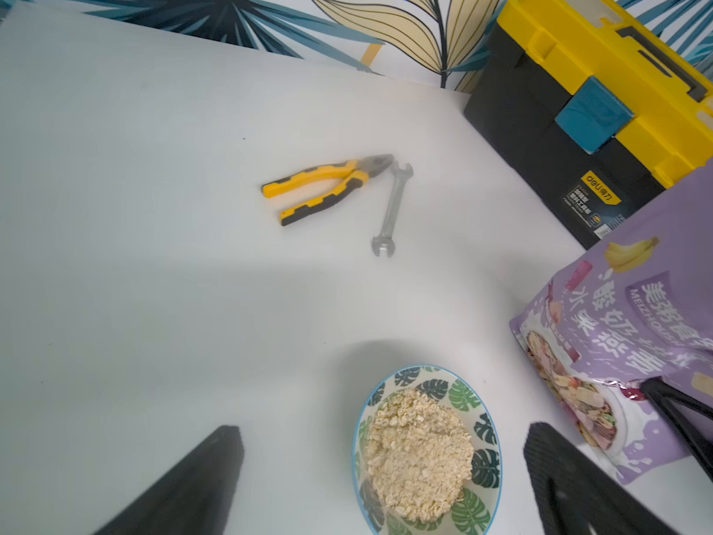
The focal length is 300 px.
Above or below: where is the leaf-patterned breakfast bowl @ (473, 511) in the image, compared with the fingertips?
below

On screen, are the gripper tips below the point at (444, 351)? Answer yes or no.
yes

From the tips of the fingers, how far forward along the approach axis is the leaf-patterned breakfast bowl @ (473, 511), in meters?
0.062

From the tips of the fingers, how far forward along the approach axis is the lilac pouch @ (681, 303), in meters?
0.081

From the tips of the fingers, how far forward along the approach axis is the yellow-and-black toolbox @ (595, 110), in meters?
0.337

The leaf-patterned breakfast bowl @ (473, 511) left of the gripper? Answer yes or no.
no

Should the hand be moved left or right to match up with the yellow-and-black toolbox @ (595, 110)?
right

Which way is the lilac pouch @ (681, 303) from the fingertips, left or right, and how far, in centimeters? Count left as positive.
-17.2

